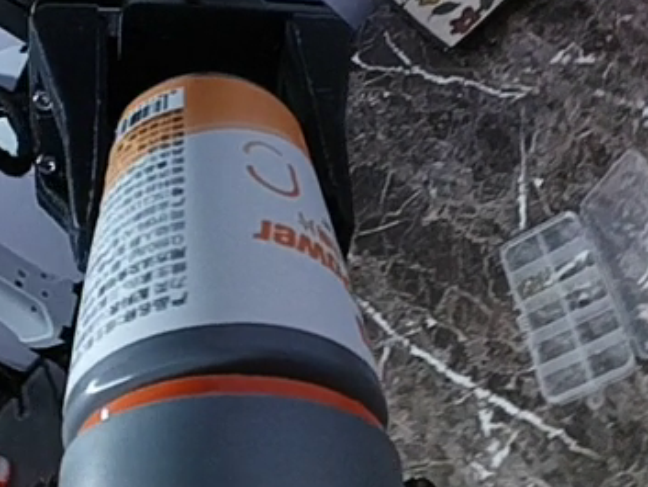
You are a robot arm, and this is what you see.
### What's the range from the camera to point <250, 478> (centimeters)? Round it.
Approx. 7 centimeters.

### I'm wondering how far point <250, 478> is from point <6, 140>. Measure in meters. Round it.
Approx. 0.29 meters.

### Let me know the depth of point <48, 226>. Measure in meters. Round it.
Approx. 0.74 meters.

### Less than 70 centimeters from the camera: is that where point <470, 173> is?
Yes.

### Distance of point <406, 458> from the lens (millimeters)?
Approx. 446 millimeters.

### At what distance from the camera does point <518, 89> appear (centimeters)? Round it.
Approx. 54 centimeters.

